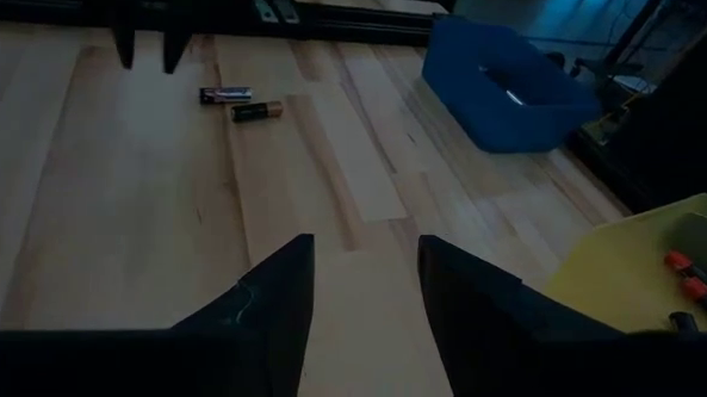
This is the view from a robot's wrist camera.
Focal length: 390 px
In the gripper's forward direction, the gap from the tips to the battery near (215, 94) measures 27.8 cm.
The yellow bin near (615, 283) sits 31.1 cm from the gripper's fingertips.
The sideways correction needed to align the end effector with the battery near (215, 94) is 11.9 cm to the left.
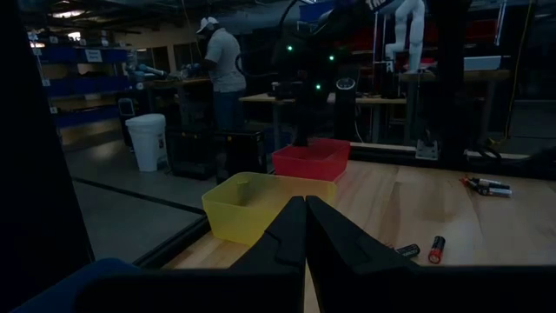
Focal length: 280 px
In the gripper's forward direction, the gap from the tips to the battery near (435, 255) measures 20.3 cm.
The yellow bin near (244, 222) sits 30.4 cm from the gripper's fingertips.
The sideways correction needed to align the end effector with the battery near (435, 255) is 19.2 cm to the right.
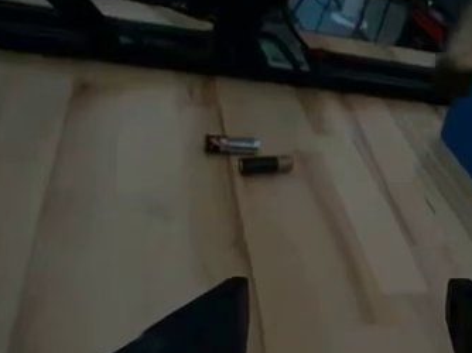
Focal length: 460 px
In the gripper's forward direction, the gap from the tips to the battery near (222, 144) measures 30.0 cm.
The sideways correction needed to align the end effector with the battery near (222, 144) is 8.1 cm to the left.
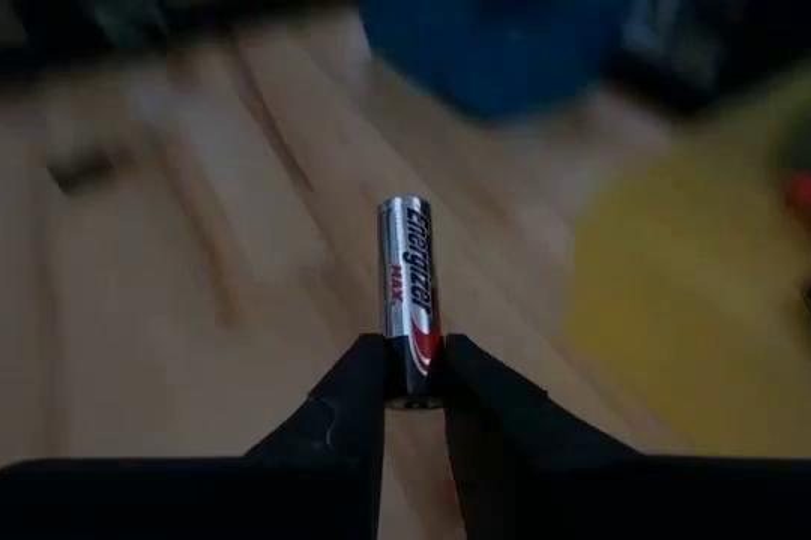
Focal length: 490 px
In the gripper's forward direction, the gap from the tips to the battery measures 0.6 cm.
